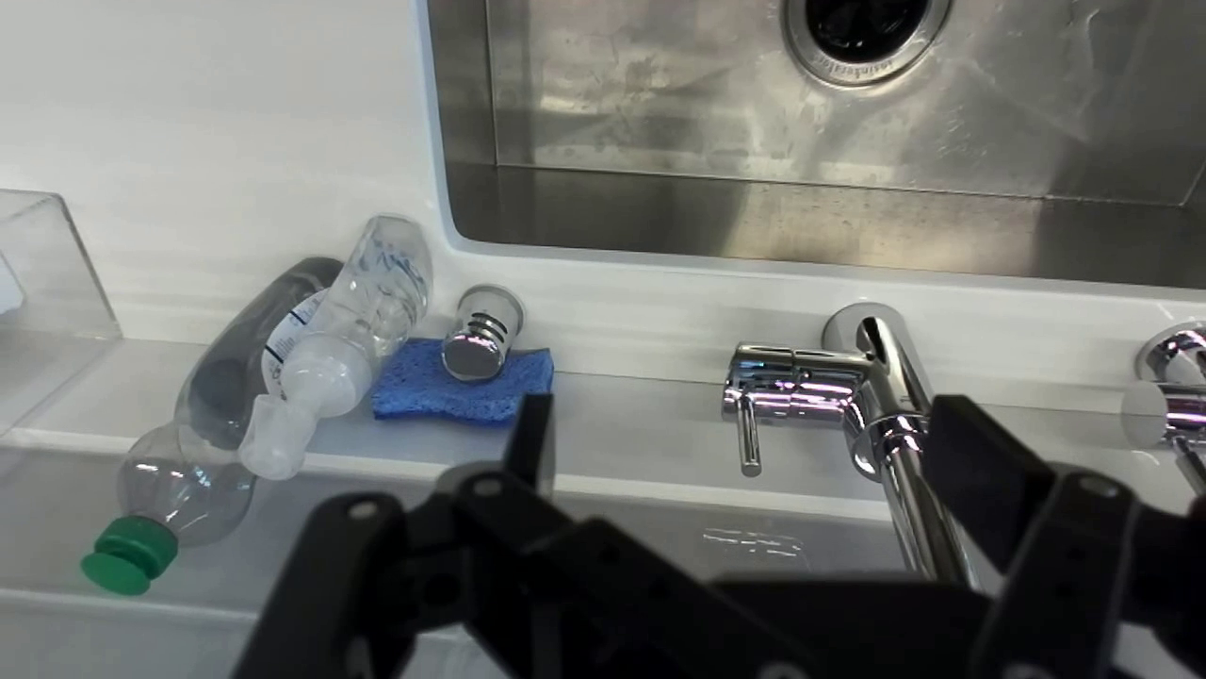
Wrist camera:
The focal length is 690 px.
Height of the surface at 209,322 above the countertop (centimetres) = 0.0
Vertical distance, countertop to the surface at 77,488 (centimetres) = 13.0
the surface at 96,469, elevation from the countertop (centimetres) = 11.5
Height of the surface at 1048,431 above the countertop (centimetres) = 2.3
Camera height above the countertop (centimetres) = 40.1
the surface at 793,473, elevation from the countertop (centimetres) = 8.2
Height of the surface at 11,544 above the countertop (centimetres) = 17.2
